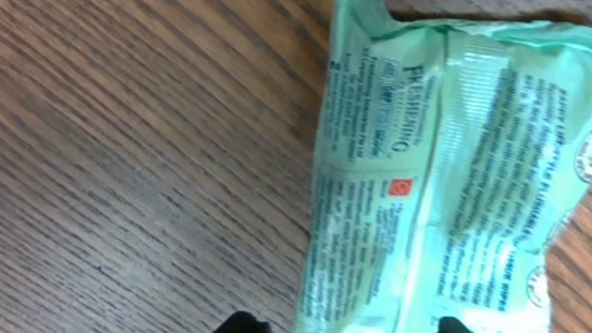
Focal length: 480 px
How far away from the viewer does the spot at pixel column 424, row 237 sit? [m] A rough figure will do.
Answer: 0.10 m
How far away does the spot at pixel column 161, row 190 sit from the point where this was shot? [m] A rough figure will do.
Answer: 0.14 m
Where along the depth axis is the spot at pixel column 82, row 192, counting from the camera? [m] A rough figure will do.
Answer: 0.14 m
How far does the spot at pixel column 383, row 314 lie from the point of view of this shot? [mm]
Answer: 105 mm
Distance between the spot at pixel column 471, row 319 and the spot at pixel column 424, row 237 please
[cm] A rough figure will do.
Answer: 2 cm
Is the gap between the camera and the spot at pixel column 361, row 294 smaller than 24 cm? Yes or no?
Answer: yes
